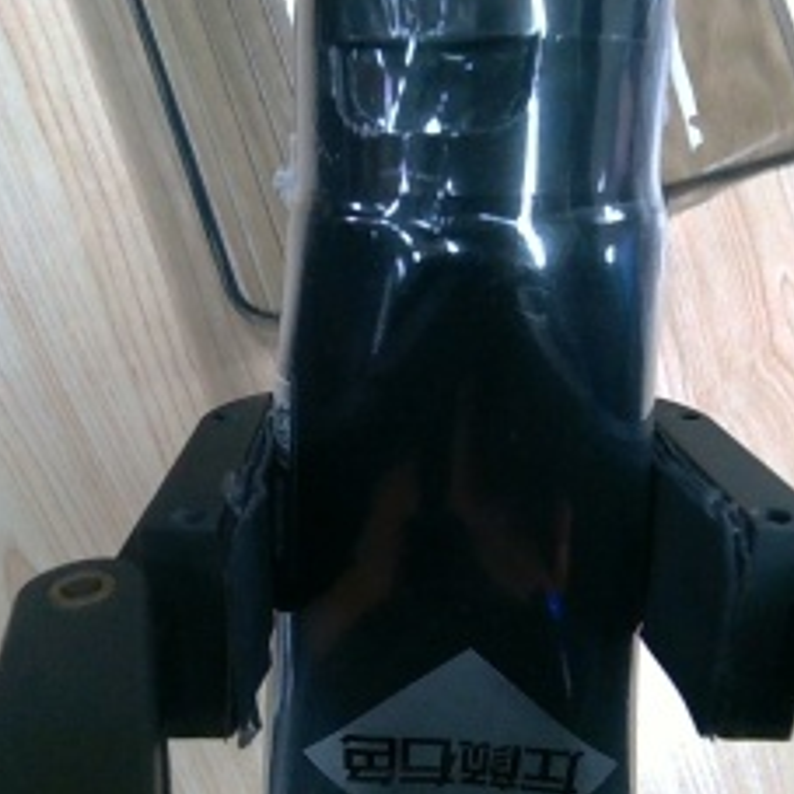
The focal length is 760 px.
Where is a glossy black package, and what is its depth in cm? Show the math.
Pixel: (463, 452)
Edge pixels: (278, 399), (645, 417)
Span in the image = √((645 - 278)² + (417 - 399)²) = 367 px
Real span ≈ 4.0 cm
Distance from the camera = focal length · real span / span in the image = 760 · 4.0 / 367 = 8.3 cm
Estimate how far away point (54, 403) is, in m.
0.245
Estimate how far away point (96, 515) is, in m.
0.245
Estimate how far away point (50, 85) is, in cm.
24.5
